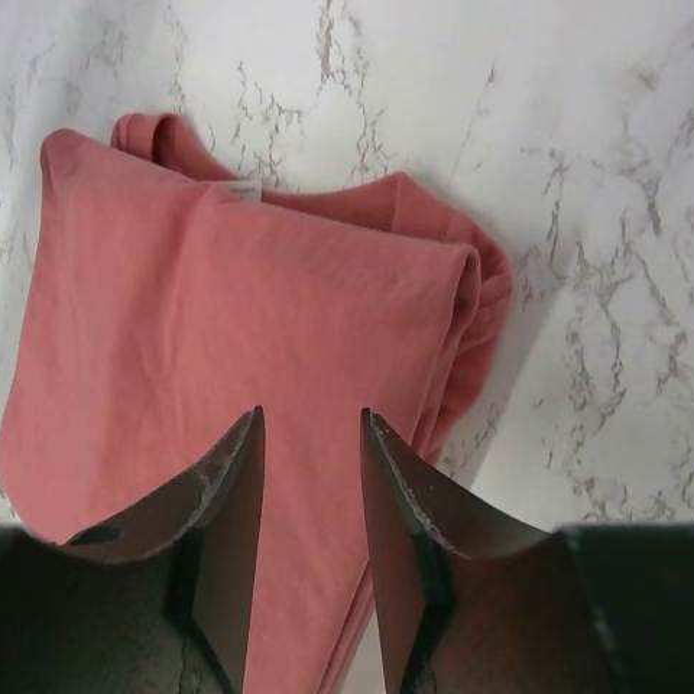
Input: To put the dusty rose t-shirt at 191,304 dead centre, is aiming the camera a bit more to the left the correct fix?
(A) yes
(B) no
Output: (A) yes
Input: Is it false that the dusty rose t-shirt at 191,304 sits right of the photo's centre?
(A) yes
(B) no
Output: (A) yes
